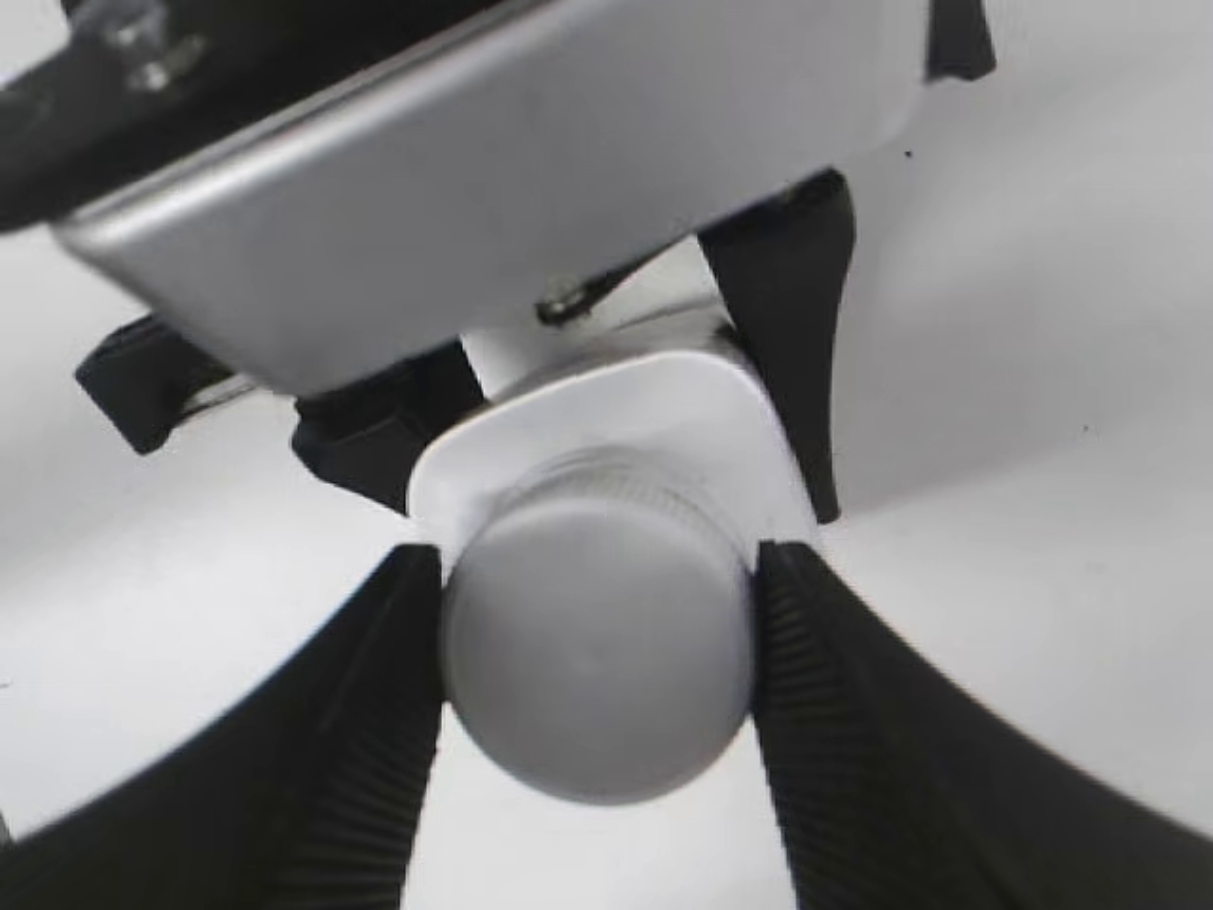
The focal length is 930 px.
Query: Grasp planning: width of the white cap (cm)? Roughly is fine. Answer in JSON.
Result: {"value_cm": 3}
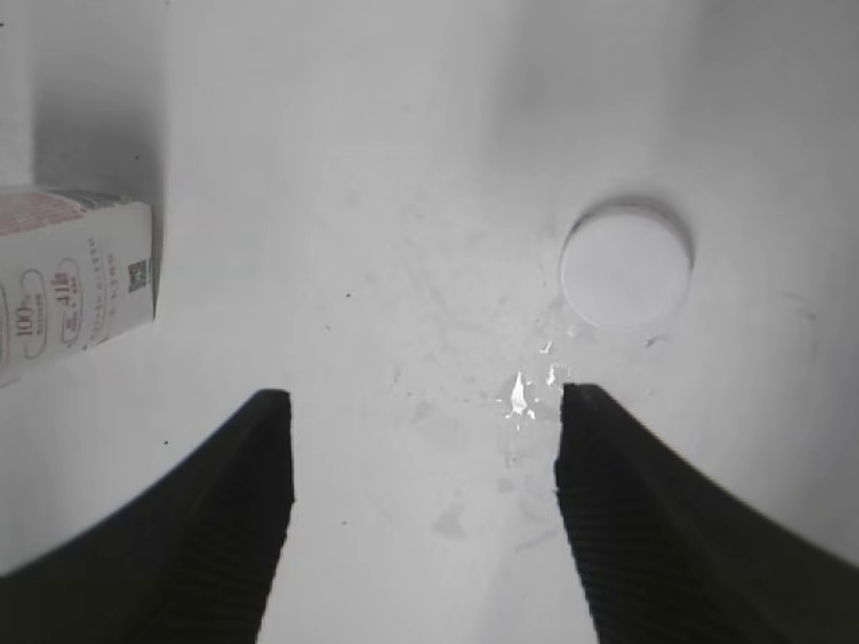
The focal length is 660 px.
Query: Grasp planning: width of the cap (cm)? Roughly is fine. Answer in JSON.
Result: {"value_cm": 4}
